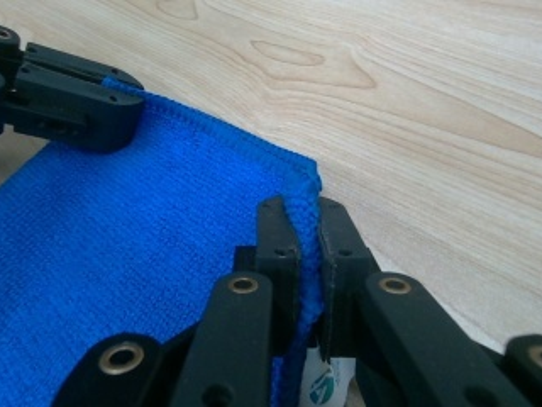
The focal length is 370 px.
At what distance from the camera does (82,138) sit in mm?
117

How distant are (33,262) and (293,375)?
0.08 m

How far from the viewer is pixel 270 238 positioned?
0.08m

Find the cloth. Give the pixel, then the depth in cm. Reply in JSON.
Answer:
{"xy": [119, 255], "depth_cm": 10.2}

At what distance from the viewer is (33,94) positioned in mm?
117

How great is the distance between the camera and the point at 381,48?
5.88 inches

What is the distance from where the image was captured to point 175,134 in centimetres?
13.0

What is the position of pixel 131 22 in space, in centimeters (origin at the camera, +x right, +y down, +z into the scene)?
(-7.3, -9.5, 19.1)

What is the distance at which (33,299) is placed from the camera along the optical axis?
94mm

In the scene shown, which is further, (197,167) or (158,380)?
(197,167)

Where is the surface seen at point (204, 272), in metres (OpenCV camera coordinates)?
(-0.018, 0.018, 0.097)

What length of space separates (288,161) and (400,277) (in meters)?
0.05

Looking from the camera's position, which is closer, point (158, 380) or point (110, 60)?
point (158, 380)

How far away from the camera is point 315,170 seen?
11.4cm

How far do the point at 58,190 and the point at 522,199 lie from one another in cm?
14.4

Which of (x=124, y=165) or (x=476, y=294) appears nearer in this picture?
(x=476, y=294)

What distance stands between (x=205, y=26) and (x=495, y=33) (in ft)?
0.41

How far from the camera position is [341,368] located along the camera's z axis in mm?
80
